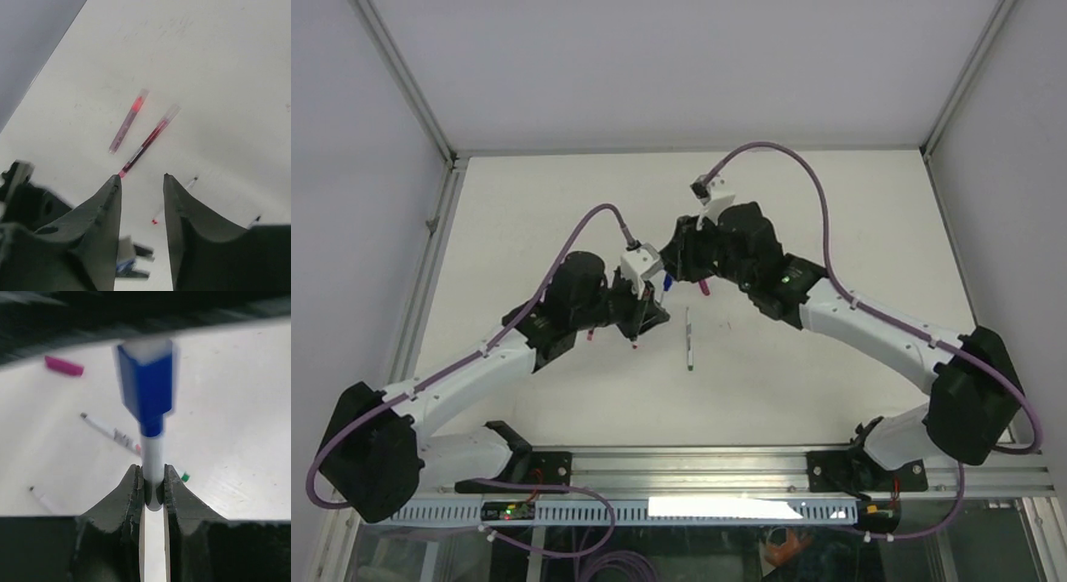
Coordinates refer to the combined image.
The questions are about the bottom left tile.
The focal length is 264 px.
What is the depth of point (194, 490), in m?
0.292
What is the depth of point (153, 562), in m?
0.267
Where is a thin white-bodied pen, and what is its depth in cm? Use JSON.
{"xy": [153, 463], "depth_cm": 10.5}
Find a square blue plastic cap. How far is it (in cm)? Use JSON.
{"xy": [147, 382], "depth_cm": 7.4}
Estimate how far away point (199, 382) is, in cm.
32.4
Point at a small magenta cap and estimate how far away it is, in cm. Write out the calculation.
Pixel: (63, 365)
Opposite edges: (44, 361), (82, 372)
Size in the image = √((82 - 44)² + (372 - 361)²) = 40 px
Physical size ≈ 4.2 cm
Distance from the camera = focal length · physical size / size in the image = 264 · 4.2 / 40 = 27.7 cm
